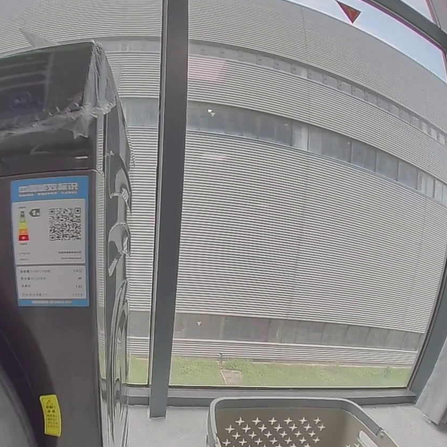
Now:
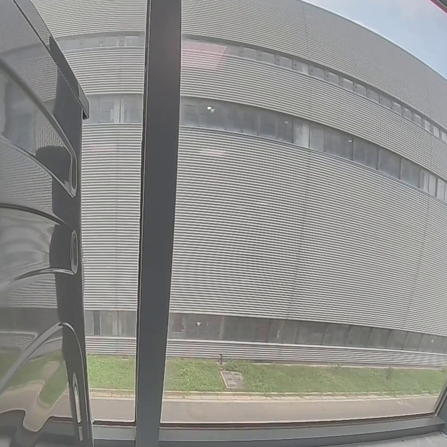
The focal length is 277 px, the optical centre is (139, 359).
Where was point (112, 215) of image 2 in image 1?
[136, 221]
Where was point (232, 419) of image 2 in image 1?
[226, 383]
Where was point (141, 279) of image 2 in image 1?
[158, 267]
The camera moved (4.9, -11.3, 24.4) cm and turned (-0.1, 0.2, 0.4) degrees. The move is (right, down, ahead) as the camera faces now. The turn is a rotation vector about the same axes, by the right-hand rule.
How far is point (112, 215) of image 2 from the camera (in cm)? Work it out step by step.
Same point in image 1: (136, 221)
Lens distortion: too large to triangulate
Depth: about 63.7 cm
